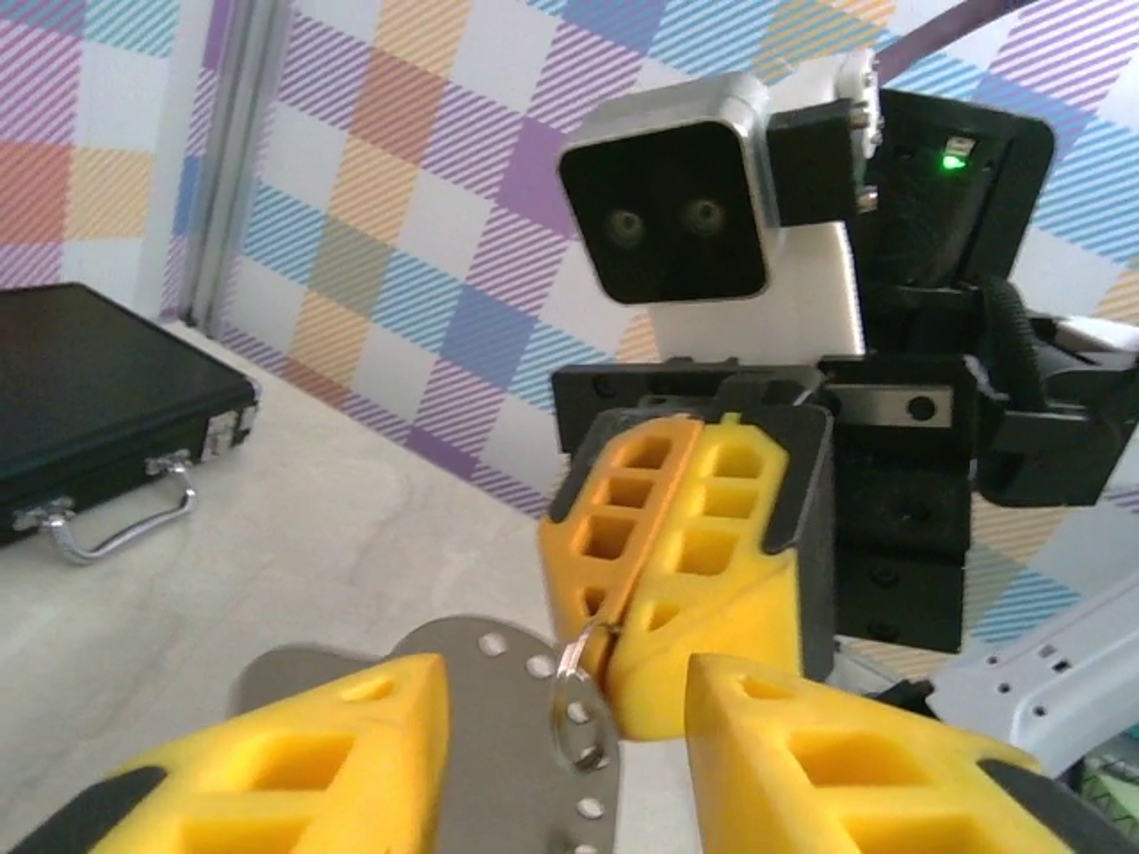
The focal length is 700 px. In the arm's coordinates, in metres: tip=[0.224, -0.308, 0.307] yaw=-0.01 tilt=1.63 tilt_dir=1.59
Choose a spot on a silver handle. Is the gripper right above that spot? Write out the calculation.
Silver handle: pixel (54, 520)
Going straight down, the gripper lands: below the picture
Gap right in the picture ≈ -0.232 m
Gap up in the picture ≈ 0.295 m
Picture right, in the arm's axes = (cos(yaw), sin(yaw)) = (cos(-0.01), sin(-0.01)) = (1.000, -0.010)
Picture up, in the arm's axes = (-sin(yaw), cos(yaw)) = (0.010, 1.000)
Move = gap right × picture right + gap up × picture up = -0.232 × (1.000, -0.010) + 0.295 × (0.010, 1.000) = (-0.229, 0.297) m
New position = tip + move = (0.224, -0.308) + (-0.229, 0.297) = (-0.005, -0.011) m
Length of the move = √((-0.229)² + 0.297²) = 0.375 m
Lined up (within 0.02 m)? 0.375 ≥ 0.02, so no
